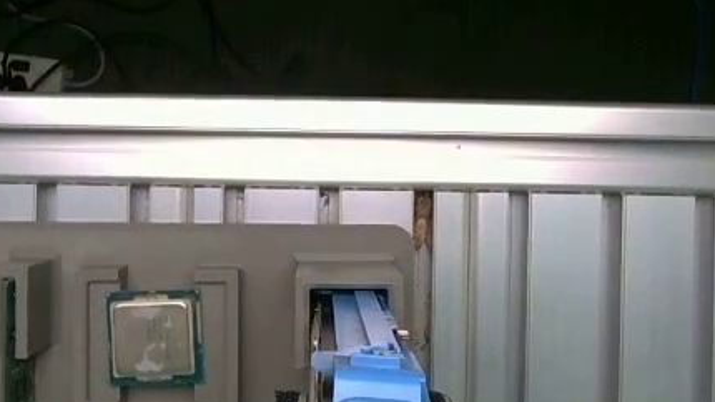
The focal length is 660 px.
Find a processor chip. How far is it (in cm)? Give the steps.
Pixel: (155, 328)
Opposite edges: (153, 293), (155, 385)
Span in the image = sqrt((155 - 153)**2 + (385 - 293)**2) = 92 px
True span ~ 3.6 cm
Depth = focal length * true span / span in the image = 660 * 3.6 / 92 = 25.8 cm
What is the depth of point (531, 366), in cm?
27.6
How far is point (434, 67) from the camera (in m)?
1.089
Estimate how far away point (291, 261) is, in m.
0.268
